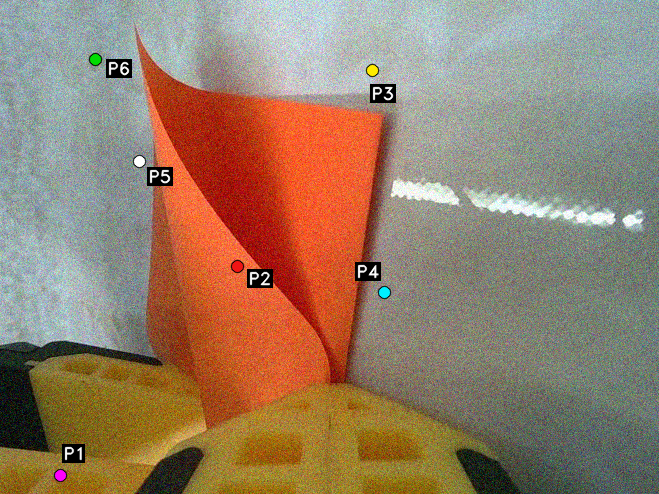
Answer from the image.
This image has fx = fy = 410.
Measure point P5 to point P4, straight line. about 4.4 inches
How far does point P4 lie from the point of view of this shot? about 3.2 inches
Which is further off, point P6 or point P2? point P6
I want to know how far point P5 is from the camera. about 5.8 inches
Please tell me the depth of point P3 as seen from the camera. about 3.0 inches
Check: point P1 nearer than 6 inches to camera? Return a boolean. true
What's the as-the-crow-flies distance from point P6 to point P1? about 6.0 inches
